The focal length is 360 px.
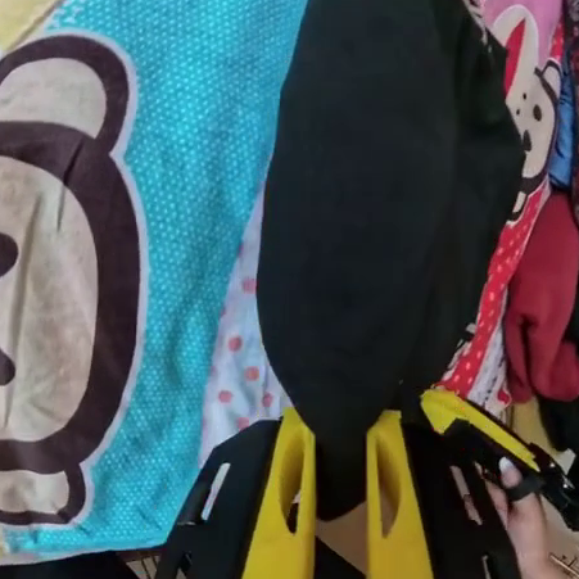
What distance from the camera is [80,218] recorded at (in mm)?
122

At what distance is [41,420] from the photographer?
12.1cm

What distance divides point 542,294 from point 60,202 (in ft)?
1.278

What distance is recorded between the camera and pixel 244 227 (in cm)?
16.3

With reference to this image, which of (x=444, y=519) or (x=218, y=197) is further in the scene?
(x=218, y=197)

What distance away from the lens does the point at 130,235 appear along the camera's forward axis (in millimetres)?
134

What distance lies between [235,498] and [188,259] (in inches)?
3.95

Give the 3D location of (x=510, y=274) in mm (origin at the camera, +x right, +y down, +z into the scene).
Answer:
(226, -30, 342)

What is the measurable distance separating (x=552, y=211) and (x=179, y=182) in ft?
1.351

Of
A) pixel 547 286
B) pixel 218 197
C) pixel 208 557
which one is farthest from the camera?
pixel 547 286

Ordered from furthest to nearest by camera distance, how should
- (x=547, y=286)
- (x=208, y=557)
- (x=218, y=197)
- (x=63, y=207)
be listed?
(x=547, y=286) > (x=218, y=197) > (x=63, y=207) > (x=208, y=557)

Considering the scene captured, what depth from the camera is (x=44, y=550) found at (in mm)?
128

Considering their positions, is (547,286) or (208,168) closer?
(208,168)

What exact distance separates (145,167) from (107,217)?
2.2 cm

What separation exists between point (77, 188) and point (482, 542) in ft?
0.523

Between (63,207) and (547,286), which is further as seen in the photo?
(547,286)

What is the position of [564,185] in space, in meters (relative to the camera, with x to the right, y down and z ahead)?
(0.302, -0.148, 0.350)

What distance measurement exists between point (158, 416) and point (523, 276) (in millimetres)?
362

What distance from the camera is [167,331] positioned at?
0.153 m

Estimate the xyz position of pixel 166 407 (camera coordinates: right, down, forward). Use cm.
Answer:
(-5.8, 5.0, 15.7)

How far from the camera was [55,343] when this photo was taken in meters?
0.123

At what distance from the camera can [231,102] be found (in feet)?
0.475

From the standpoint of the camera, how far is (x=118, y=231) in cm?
13.1
